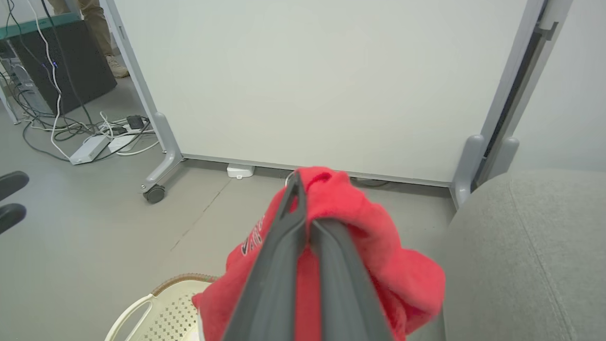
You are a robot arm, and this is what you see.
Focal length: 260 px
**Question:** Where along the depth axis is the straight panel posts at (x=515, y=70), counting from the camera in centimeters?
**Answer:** ~50.7 centimeters

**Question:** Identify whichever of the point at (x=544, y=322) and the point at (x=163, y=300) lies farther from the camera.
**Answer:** the point at (x=163, y=300)

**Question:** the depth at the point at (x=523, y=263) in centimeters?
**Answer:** ~26.1 centimeters

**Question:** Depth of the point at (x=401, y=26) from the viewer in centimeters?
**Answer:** ~51.7 centimeters

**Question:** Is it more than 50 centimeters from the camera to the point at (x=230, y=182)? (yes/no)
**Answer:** yes

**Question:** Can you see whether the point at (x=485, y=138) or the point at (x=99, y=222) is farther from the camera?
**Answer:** the point at (x=99, y=222)

